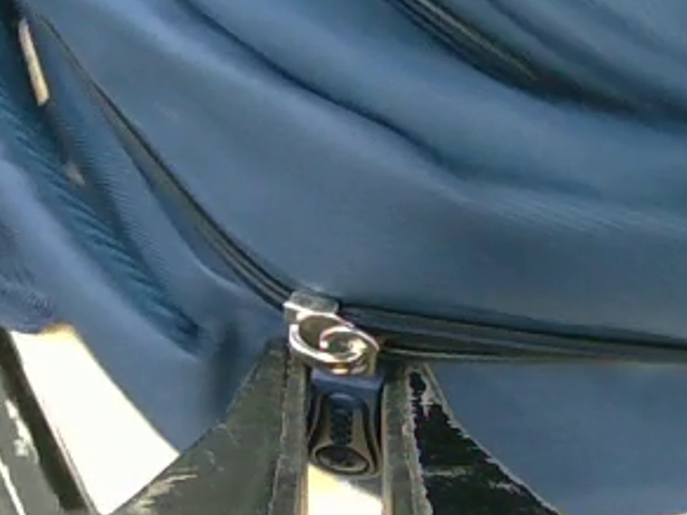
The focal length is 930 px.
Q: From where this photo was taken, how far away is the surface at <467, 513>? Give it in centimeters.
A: approximately 8.1 cm
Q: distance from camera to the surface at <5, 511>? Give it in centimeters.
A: approximately 23.0 cm
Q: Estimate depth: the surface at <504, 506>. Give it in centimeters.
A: approximately 8.3 cm
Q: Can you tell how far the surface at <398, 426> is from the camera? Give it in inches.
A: approximately 4.1 in
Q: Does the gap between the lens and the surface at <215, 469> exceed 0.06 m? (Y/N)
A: Y
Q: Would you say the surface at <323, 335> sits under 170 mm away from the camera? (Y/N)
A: Y
